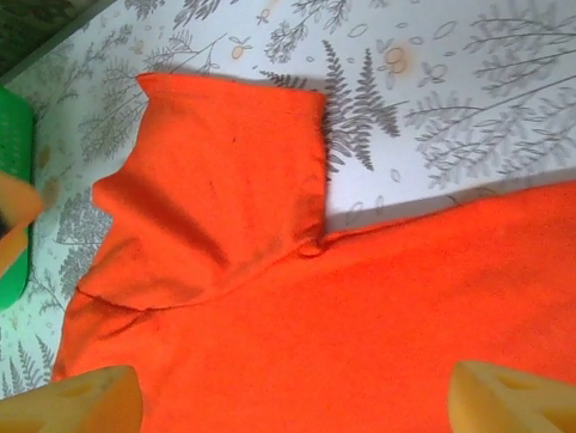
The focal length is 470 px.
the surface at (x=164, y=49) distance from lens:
0.33 metres.
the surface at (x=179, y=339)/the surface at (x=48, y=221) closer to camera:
The surface at (x=179, y=339).
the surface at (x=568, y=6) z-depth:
0.18 metres.
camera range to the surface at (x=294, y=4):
0.26 metres.
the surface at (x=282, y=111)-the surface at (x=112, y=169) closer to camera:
The surface at (x=282, y=111).
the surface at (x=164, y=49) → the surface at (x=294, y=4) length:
0.11 metres.
